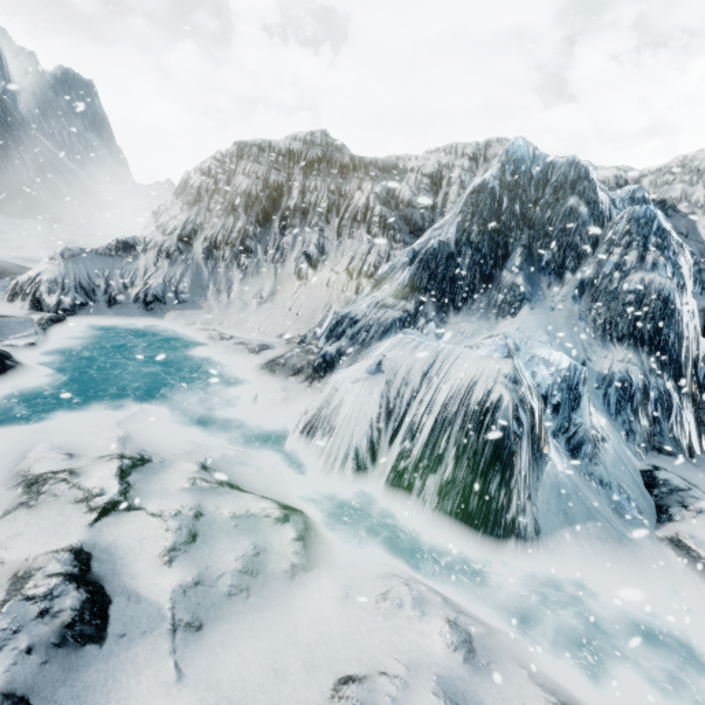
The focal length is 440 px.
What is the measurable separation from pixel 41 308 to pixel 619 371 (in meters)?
10.8

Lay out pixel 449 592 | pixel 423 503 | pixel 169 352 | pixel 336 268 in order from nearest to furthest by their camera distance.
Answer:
pixel 449 592 → pixel 423 503 → pixel 169 352 → pixel 336 268

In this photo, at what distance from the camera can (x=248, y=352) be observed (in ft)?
27.3

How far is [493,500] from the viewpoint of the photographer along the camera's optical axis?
4.46 metres

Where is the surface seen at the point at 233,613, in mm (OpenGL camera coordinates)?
(-831, -1802, -3058)

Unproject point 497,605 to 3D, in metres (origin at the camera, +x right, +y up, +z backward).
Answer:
(1.24, -2.19, -4.01)

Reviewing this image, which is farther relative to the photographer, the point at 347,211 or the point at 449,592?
the point at 347,211

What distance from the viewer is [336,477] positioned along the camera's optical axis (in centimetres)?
501

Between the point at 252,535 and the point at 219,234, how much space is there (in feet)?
31.3

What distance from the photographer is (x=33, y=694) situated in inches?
88.3

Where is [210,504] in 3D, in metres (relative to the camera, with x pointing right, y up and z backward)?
(-1.27, -1.34, -3.86)

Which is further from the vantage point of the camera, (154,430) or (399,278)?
(399,278)

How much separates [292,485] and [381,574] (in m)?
1.41

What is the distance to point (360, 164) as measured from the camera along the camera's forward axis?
43.5 ft

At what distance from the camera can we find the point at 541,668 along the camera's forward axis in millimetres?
3329

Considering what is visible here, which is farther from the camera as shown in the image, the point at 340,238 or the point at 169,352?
the point at 340,238

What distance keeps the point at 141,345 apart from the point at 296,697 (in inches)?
279

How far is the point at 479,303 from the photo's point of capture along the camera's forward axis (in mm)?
8659

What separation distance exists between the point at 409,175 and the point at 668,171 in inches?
275

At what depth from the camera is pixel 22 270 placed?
1096cm

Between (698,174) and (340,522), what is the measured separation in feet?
44.2

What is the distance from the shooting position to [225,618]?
301cm

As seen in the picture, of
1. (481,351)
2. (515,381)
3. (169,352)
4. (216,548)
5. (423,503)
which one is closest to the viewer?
(216,548)
